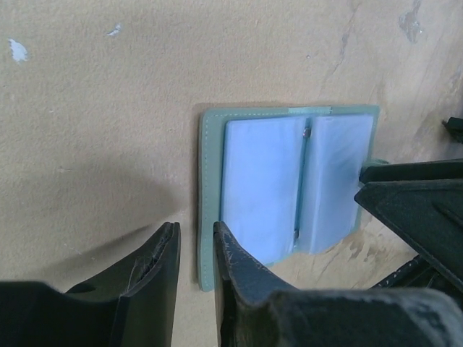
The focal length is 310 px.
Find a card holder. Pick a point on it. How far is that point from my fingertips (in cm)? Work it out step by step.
Where the fingertips would meet: at (195, 229), depth ~ 14.8 cm
Card holder: at (283, 155), depth ~ 18.5 cm
Forward = object depth - fingertip depth = 18.5 - 14.8 = 3.7 cm
Right of the fingertips ~ 5.0 cm
Down from the fingertips ~ -3.7 cm
Distance = sqrt(forward**2 + right**2 + down**2) = sqrt(3.7**2 + 5.0**2 + (-3.7)**2) = 7.2 cm
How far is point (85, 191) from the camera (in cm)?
13.5
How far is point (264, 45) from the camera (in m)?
0.17
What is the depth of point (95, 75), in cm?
12.6
